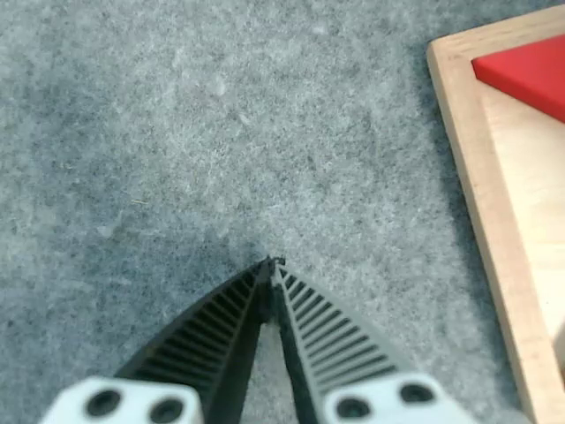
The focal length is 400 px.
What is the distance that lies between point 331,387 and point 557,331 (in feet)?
0.279

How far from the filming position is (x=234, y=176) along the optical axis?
141mm

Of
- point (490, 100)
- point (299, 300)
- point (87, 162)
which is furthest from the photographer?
point (87, 162)

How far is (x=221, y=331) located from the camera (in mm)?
97

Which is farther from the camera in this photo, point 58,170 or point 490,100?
point 58,170

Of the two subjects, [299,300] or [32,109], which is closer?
[299,300]

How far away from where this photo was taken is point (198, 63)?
0.147 metres

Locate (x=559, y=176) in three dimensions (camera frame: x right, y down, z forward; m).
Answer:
(0.086, -0.012, 0.124)

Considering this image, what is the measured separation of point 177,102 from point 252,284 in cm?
7.4

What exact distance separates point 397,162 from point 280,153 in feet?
0.131

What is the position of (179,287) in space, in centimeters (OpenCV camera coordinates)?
(-3.6, 2.6, 14.0)

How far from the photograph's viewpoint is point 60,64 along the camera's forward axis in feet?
0.509

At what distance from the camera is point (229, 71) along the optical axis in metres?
0.145

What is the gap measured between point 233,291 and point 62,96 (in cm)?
10.5

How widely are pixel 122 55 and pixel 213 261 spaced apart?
0.086 metres

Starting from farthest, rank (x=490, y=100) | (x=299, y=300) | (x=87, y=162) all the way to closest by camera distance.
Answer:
1. (x=87, y=162)
2. (x=490, y=100)
3. (x=299, y=300)

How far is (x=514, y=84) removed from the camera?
12.4cm

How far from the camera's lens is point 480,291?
12.7 centimetres

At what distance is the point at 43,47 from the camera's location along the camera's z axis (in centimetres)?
15.7

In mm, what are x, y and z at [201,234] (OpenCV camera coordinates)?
(-28, 7, 141)

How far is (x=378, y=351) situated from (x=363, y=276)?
0.048m

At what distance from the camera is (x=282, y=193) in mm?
138

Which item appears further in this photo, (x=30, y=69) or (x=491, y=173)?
(x=30, y=69)
